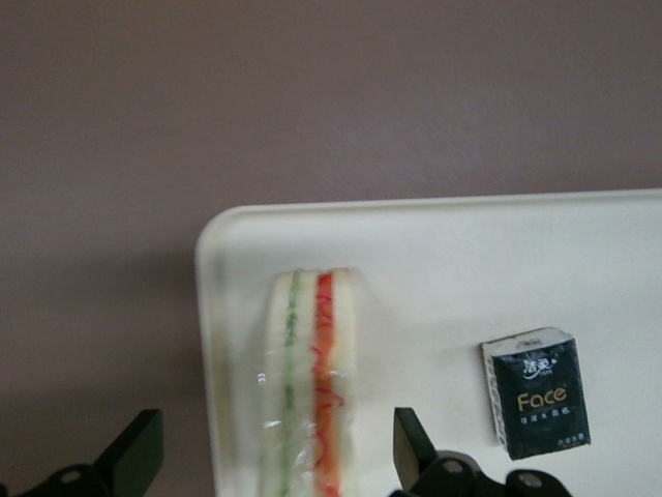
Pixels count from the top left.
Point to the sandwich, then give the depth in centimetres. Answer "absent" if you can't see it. <312, 384>, 21.3 cm
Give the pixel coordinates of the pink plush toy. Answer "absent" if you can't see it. absent
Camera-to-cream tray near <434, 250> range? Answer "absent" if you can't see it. The camera is 27.2 cm from the cream tray near <434, 250>.
